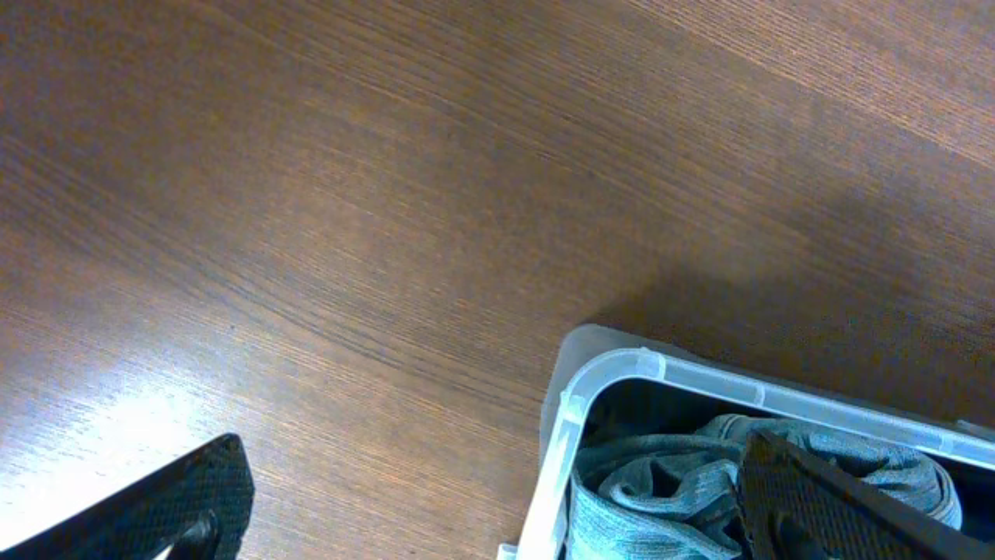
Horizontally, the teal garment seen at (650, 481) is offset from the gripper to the right.
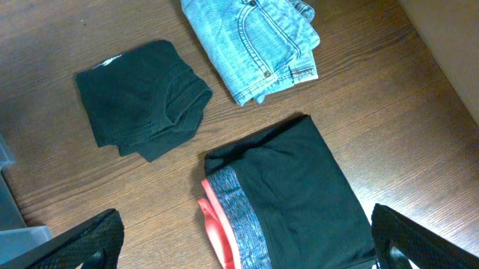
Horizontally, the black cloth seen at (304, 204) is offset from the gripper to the right.
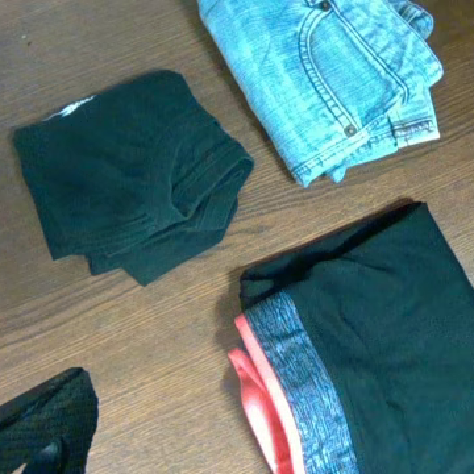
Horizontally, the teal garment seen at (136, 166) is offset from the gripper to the left.
